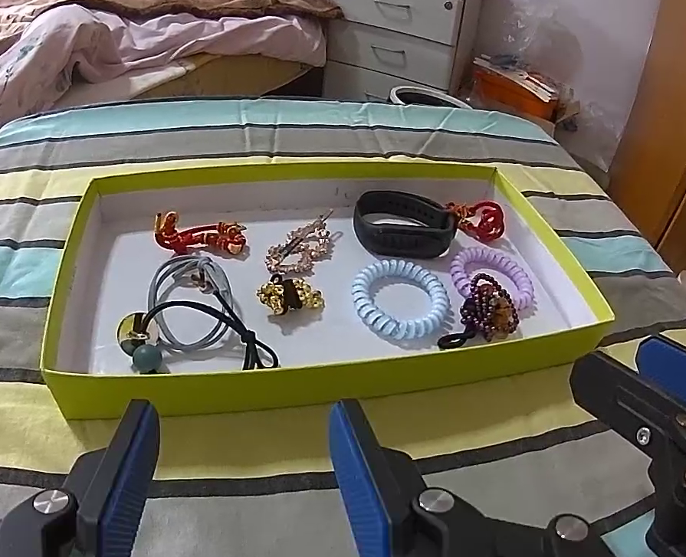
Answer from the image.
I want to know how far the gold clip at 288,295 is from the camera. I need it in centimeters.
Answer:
Maybe 23.0 centimeters.
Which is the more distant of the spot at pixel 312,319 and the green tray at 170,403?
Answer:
Looks like the spot at pixel 312,319.
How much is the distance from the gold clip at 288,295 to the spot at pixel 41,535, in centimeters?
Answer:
17.7 centimeters or so.
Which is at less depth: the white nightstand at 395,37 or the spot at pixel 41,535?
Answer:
The nearer one is the spot at pixel 41,535.
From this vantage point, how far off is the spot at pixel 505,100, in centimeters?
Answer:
Close to 139.3 centimeters.
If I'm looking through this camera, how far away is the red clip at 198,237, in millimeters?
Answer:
It's about 261 millimeters away.
